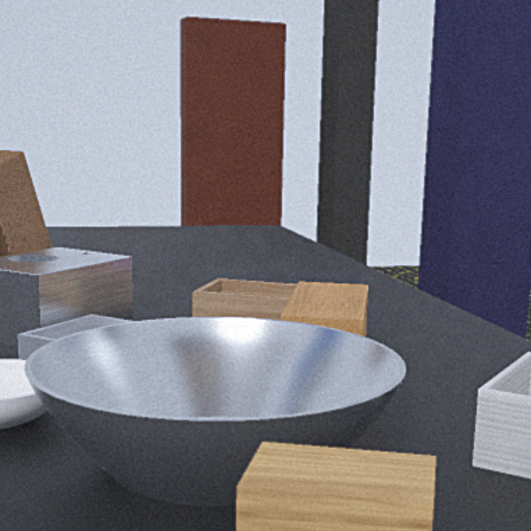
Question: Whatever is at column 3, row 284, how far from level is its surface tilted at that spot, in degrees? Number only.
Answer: 90

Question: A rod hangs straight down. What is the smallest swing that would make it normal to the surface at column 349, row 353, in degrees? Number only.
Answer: 62

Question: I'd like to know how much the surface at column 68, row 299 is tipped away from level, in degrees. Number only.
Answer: 90

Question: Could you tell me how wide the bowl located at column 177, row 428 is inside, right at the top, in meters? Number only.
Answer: 0.181

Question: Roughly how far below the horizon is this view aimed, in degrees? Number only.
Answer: 10

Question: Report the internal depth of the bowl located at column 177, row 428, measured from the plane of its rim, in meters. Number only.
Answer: 0.050

